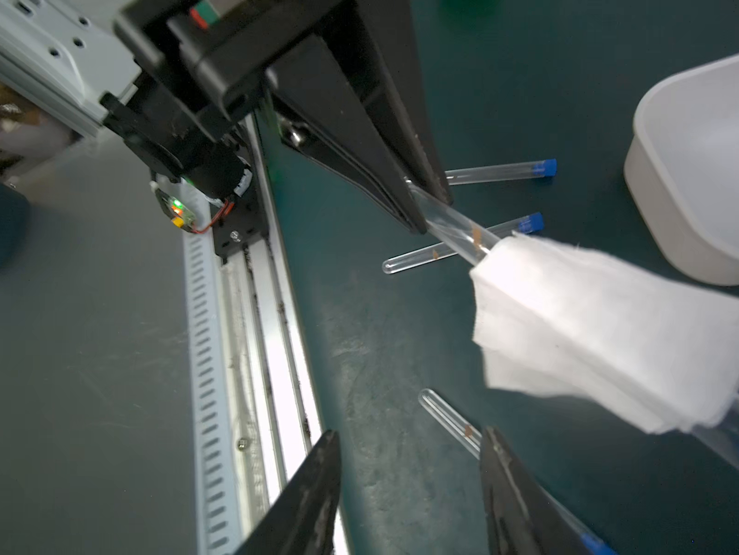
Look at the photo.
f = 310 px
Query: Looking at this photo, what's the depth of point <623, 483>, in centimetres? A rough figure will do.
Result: 20cm
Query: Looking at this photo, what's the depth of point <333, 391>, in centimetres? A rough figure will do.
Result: 31cm
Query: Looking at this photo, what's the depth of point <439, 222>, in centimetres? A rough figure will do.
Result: 13cm
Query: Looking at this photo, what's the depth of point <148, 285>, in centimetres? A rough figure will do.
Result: 45cm
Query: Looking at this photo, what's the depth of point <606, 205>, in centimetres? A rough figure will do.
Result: 27cm
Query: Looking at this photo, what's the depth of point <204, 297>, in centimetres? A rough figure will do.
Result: 41cm
